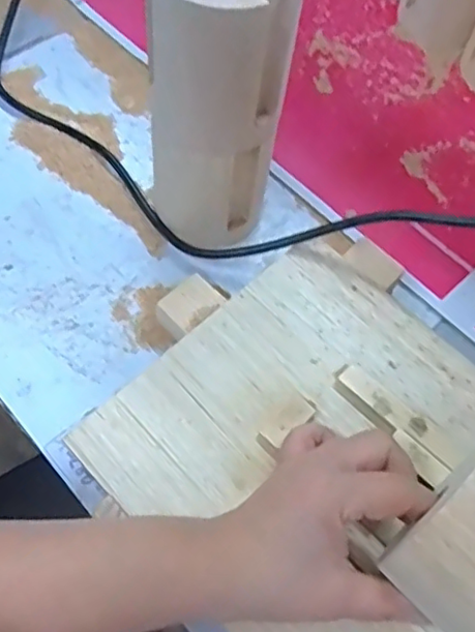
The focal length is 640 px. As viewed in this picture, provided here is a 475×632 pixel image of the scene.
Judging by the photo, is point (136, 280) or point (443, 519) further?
point (136, 280)

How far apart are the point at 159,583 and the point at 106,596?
2.3cm

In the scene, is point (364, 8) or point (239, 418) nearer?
point (239, 418)

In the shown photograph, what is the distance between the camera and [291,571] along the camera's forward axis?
11.28 inches

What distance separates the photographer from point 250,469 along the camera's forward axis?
1.168ft

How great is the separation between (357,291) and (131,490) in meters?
0.189

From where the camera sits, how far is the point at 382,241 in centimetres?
46.9

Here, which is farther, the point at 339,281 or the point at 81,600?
the point at 339,281

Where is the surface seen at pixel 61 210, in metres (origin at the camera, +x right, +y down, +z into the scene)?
(-0.130, -0.078, 0.472)

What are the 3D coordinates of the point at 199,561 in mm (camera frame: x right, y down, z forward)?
(-17, 108, 285)

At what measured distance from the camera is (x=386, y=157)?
520mm

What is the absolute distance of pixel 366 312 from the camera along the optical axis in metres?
0.413

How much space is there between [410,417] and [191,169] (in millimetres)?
198

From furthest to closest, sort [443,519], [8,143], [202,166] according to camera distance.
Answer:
[8,143] > [202,166] > [443,519]

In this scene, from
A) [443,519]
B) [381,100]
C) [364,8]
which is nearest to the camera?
[443,519]

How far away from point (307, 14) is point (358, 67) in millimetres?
77

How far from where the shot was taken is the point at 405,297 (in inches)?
18.02

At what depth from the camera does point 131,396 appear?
1.232ft

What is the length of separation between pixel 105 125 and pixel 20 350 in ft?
0.668

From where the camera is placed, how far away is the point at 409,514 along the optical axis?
11.60 inches

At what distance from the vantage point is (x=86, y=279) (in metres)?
0.444

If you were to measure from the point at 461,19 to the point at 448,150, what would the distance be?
11.9cm

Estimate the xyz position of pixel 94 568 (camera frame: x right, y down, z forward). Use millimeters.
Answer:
(-62, 109, 276)
